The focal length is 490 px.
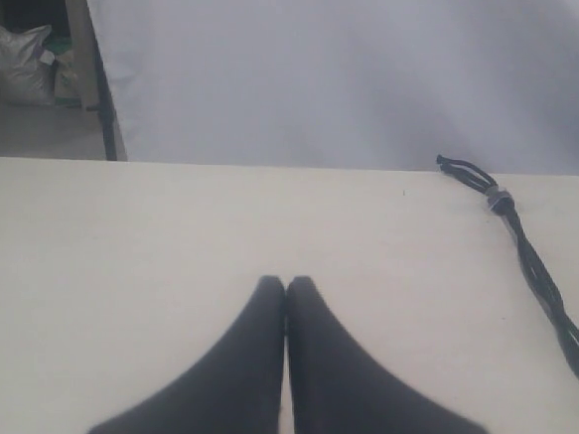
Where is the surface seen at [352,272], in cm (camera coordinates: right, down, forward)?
(6.2, 5.5, 49.0)

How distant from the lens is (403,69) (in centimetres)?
81.3

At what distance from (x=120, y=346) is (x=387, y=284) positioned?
0.245 metres

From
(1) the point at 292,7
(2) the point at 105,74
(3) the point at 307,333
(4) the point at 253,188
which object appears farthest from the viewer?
(2) the point at 105,74

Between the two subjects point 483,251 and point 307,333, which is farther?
point 483,251

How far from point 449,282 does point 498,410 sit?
5.87 inches

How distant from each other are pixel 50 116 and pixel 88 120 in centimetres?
9.7

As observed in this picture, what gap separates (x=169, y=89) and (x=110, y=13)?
15.1 centimetres

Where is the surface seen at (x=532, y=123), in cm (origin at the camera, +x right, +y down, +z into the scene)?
(42.8, -16.5, 86.0)

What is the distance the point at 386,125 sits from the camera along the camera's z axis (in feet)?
2.833

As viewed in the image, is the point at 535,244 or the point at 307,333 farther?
the point at 535,244

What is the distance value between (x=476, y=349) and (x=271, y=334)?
36.6cm

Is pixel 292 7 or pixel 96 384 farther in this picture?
pixel 292 7

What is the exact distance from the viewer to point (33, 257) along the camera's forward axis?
1.572ft

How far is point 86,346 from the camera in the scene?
0.384m

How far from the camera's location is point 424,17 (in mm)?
772

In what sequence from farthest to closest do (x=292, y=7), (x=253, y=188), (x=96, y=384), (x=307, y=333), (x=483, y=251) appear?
(x=292, y=7) > (x=253, y=188) > (x=483, y=251) > (x=96, y=384) > (x=307, y=333)

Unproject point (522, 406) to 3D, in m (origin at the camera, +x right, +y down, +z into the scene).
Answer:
(0.167, 0.135, 0.361)

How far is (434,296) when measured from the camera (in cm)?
46.5

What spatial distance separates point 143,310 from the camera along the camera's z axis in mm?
423

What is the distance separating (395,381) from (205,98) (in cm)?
83.8

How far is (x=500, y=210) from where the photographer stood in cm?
61.9

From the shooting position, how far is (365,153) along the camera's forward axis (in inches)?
35.09
